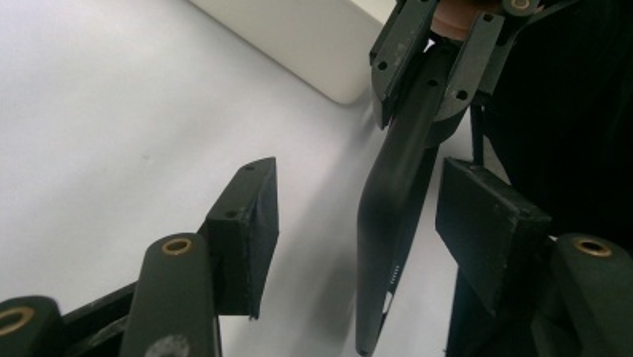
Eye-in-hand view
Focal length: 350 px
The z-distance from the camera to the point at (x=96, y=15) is 0.269 m.
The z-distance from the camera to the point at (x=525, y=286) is 0.068 m.
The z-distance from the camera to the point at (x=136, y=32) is 0.277 m.
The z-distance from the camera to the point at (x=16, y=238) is 0.177 m.
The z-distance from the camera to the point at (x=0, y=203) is 0.182 m.
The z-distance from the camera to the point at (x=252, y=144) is 0.269 m.
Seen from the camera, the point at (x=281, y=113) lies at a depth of 0.298 m.
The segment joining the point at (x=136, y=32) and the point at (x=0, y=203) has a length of 0.161 m.
